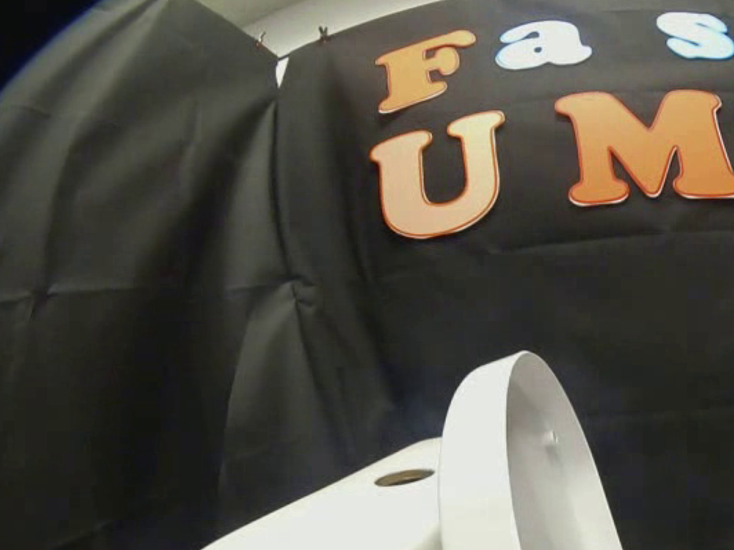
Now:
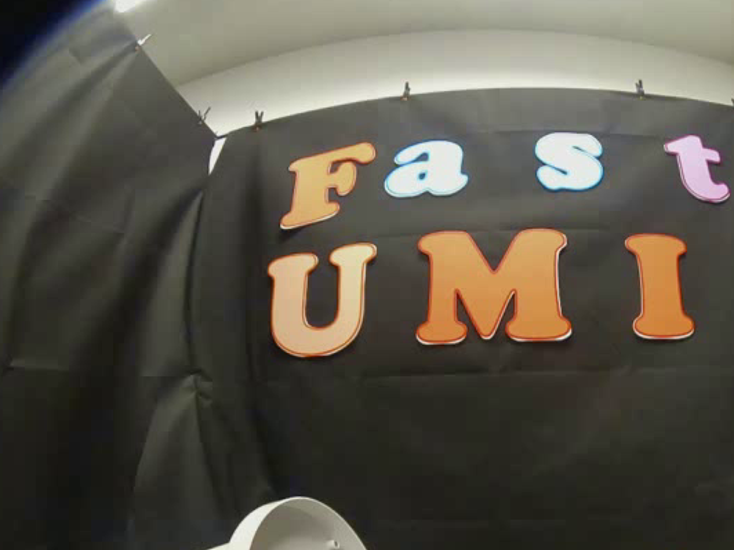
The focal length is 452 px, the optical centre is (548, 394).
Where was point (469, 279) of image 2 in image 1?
[622, 136]
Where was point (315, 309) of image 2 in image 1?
[436, 185]
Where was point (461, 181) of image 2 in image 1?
[584, 51]
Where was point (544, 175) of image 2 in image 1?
[675, 46]
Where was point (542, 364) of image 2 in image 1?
[717, 225]
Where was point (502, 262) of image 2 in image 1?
[656, 120]
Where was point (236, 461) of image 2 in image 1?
[349, 376]
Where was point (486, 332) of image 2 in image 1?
[651, 190]
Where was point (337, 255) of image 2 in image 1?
[456, 127]
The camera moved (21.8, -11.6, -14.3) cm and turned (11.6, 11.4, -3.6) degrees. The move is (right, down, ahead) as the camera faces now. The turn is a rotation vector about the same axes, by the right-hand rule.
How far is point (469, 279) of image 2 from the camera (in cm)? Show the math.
Match in image 1: (622, 136)
Lens distortion: too large to triangulate
Depth: about 112.2 cm
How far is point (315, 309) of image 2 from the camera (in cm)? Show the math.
Match in image 1: (436, 185)
Lens distortion: too large to triangulate
Depth: about 110.5 cm
